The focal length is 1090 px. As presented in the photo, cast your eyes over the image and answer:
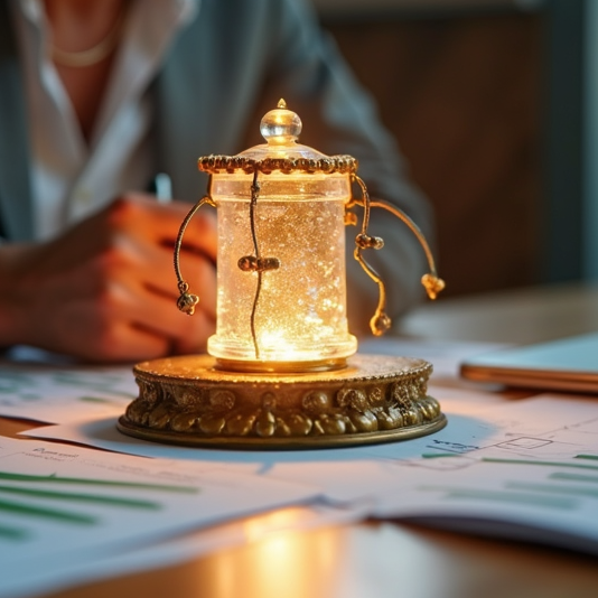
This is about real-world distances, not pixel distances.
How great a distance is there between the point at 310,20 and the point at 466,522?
5.65 feet

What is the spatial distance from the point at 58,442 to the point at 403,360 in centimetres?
25

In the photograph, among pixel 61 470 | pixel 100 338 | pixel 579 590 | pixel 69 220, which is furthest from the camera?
pixel 69 220

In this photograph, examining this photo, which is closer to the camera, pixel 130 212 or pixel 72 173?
pixel 130 212

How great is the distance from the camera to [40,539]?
1.55 ft

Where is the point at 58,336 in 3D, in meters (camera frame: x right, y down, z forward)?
(-0.25, 0.04, 1.12)

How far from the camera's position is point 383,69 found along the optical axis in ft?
10.2

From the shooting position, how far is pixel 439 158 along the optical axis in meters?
3.07

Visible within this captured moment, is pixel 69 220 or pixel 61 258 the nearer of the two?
pixel 61 258

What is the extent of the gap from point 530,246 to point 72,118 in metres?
1.67

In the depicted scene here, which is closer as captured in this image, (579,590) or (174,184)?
(579,590)

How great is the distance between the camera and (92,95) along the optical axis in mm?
1727

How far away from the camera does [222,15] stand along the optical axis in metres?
1.81

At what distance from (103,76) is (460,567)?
1.42 m

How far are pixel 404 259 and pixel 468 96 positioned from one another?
5.43 ft

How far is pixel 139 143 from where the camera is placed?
1.73m

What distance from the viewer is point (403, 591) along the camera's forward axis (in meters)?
0.42

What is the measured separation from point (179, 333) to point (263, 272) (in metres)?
0.38

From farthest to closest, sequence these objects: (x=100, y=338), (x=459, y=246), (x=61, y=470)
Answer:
(x=459, y=246), (x=100, y=338), (x=61, y=470)

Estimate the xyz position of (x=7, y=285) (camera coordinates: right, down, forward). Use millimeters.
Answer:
(-317, -15, 1184)

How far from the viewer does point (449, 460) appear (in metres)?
0.63

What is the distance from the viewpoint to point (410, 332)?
143 cm

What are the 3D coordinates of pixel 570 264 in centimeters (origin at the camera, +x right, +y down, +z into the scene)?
(73, -9, 295)
